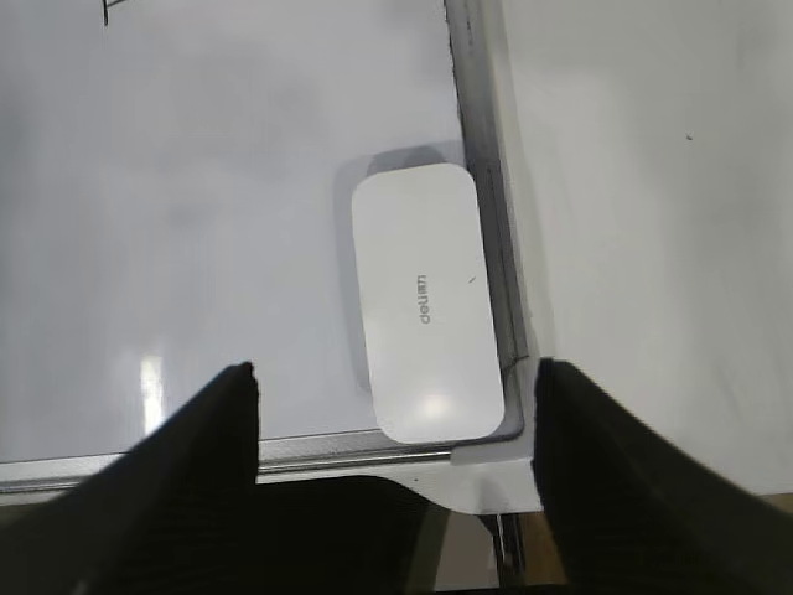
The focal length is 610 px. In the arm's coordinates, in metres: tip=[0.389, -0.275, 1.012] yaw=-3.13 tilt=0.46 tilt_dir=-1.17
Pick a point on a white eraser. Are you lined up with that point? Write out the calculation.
White eraser: at (426, 301)
Where the gripper would land: (451, 329)
Error right in the image: about -0.012 m
Error up in the image: about 0.013 m
Image right, in the arm's axes = (cos(yaw), sin(yaw)) = (cos(-3.13), sin(-3.13)) = (-1.000, -0.012)
Image up, in the arm's axes = (-sin(yaw), cos(yaw)) = (0.012, -1.000)
Move = error right * image right + error up * image up = -0.012 * (-1.000, -0.012) + 0.013 * (0.012, -1.000) = (0.012, -0.013) m
Target = tip + move = (0.389, -0.275) + (0.012, -0.013) = (0.401, -0.288) m
Distance to move = sqrt(0.012^2 + (-0.013)^2) = 0.018 m
Lined up (within 0.02 m)? 0.018 < 0.02, so yes
